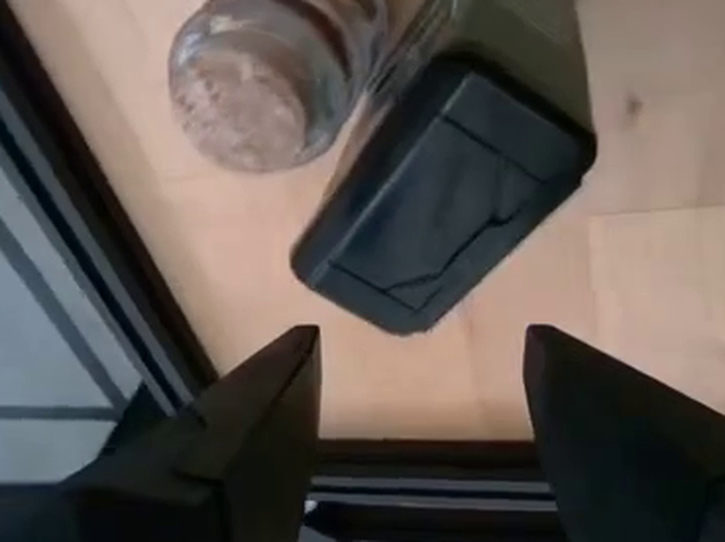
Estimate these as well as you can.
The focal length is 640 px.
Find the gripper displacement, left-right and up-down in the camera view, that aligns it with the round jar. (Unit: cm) 2.9cm to the left / 4.8cm up
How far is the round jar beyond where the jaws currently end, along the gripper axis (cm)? Roughly 3.3cm
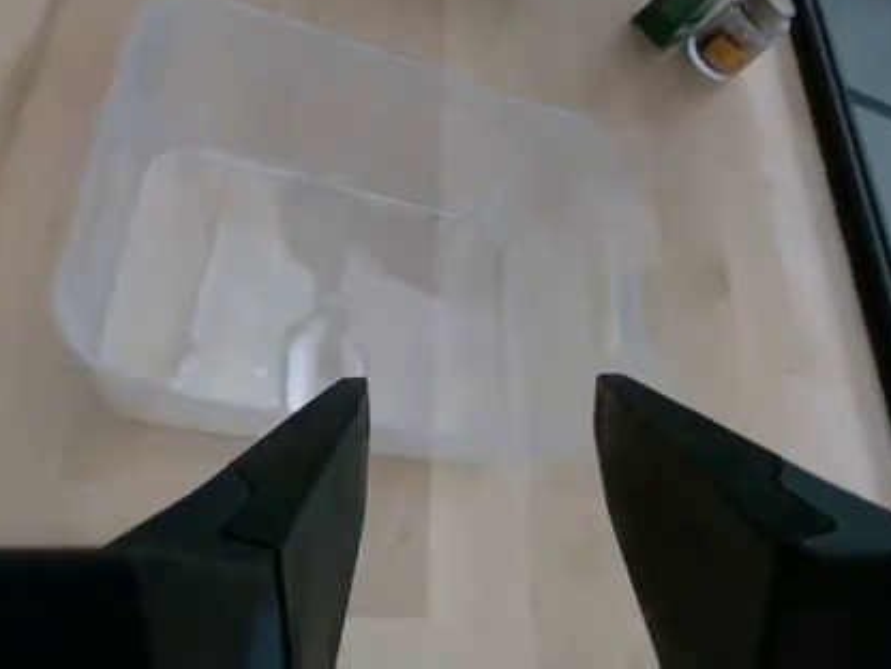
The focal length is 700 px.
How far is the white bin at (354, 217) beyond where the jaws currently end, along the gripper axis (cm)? Roughly 22.1cm
